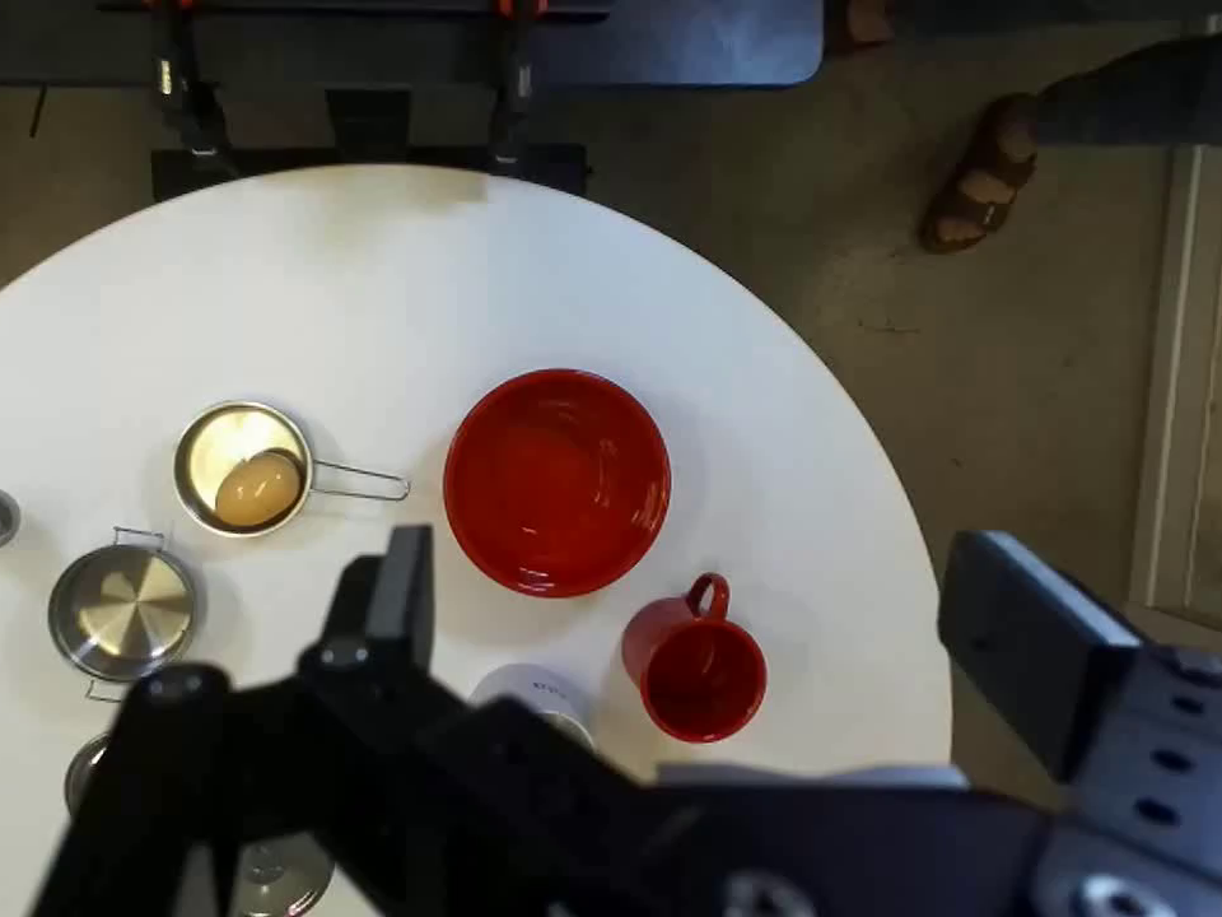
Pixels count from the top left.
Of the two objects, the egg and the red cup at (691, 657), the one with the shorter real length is the egg.
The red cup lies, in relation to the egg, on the right side of it in the image.
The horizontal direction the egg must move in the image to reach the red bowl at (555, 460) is right.
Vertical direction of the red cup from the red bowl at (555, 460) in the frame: down
